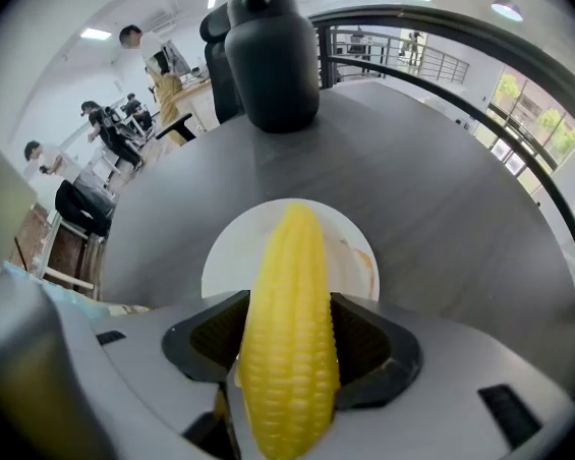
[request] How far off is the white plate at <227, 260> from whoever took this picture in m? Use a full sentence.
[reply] The distance between the lens and the white plate at <227, 260> is 0.146 m.
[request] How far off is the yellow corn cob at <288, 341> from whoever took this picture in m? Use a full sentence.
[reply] The distance between the lens and the yellow corn cob at <288, 341> is 0.070 m.
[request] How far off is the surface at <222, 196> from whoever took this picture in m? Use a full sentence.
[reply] The distance between the lens and the surface at <222, 196> is 0.197 m.
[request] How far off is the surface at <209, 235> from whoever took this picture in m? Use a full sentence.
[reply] The distance between the lens and the surface at <209, 235> is 0.175 m.
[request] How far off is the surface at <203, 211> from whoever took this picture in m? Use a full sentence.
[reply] The distance between the lens and the surface at <203, 211> is 0.193 m.
